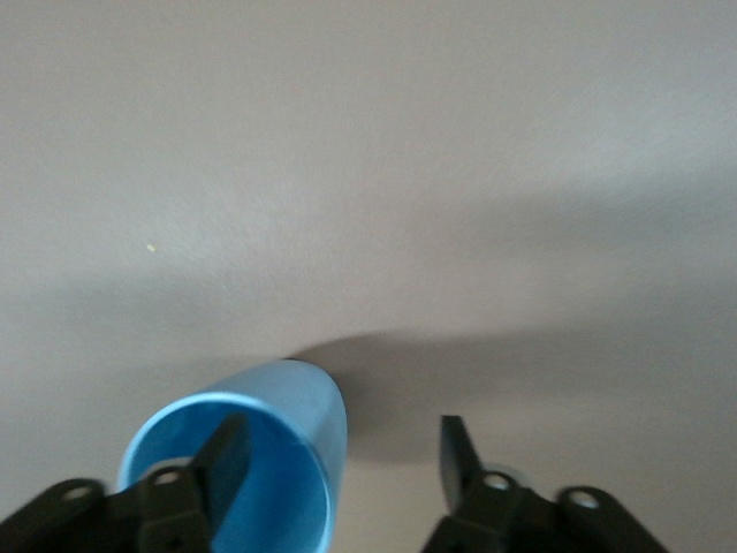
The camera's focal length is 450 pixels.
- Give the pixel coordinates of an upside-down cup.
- This photo doesn't show any upside-down cup.
